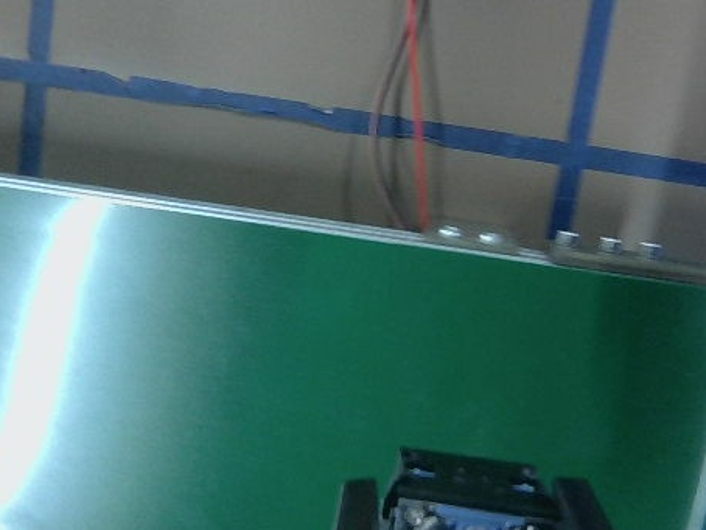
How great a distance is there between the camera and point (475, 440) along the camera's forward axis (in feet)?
0.85

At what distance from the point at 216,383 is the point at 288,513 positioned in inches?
2.19

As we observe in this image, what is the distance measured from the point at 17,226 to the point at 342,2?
0.508 ft

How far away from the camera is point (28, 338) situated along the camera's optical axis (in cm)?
27.4

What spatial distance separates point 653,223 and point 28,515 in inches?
10.91

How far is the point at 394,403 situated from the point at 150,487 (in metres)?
0.10

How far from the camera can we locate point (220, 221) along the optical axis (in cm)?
25.6

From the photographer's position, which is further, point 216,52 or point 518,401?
point 216,52

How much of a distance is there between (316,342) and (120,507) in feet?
0.33

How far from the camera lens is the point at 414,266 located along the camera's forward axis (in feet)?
0.82

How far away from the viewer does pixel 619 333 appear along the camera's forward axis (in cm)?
24.4

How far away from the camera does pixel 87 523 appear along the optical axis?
282mm

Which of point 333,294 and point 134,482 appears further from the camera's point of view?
point 134,482

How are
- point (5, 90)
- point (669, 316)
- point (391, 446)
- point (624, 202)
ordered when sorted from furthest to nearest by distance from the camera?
point (5, 90)
point (624, 202)
point (391, 446)
point (669, 316)

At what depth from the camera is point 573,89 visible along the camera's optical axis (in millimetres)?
299

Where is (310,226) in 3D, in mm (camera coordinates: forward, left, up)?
(254, 15, 14)

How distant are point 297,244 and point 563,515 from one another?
5.54 inches

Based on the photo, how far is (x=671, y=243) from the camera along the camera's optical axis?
0.30 metres

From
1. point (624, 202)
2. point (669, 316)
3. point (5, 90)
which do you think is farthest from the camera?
point (5, 90)

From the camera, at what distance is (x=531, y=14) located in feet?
0.97

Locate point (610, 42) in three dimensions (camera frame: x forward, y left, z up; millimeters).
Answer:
(294, -107, 93)

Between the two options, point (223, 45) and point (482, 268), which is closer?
point (482, 268)

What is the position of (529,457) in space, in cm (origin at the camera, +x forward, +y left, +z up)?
(25.7, -6.3, -6.9)
